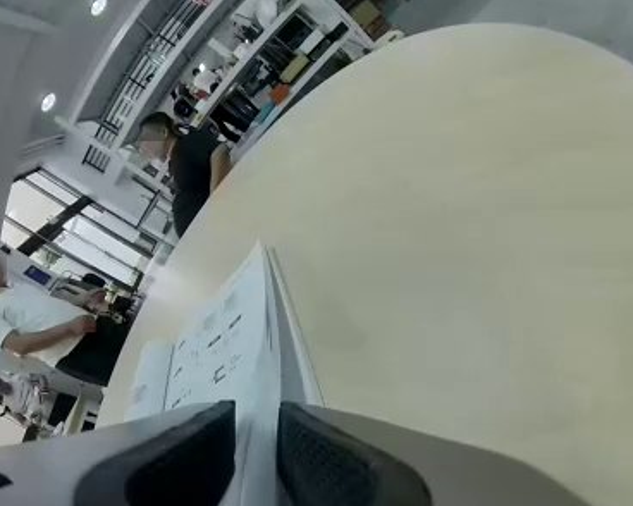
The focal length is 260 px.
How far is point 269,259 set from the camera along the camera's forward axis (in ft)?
0.733

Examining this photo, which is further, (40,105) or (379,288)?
(40,105)

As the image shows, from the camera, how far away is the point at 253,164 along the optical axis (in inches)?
20.80

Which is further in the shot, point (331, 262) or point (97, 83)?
point (97, 83)

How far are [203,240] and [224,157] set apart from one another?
98.1 centimetres

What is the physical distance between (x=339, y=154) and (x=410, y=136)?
0.082 metres

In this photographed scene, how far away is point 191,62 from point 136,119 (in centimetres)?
85.7

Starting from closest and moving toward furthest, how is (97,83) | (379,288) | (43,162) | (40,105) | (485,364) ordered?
(485,364), (379,288), (97,83), (40,105), (43,162)

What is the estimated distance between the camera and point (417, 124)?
0.183 metres

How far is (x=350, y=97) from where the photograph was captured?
12.85 inches

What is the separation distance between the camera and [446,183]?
0.443 feet

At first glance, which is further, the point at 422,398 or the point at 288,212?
the point at 288,212

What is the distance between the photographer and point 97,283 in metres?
3.579

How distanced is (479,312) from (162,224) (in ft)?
26.724

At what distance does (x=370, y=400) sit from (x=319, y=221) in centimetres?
13.9

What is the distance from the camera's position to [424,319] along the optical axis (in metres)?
0.103

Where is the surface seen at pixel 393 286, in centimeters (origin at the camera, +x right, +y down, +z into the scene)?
(3.6, 1.5, 12.4)

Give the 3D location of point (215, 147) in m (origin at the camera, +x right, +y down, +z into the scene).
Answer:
(-0.527, -0.592, 1.303)

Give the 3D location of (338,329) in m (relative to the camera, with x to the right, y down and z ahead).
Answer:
(0.012, 0.039, 0.131)

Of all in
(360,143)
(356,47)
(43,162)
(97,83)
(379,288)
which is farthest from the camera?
(43,162)

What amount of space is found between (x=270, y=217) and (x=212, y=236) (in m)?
0.219

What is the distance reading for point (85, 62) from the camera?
14.144ft

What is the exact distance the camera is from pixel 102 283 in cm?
367.7
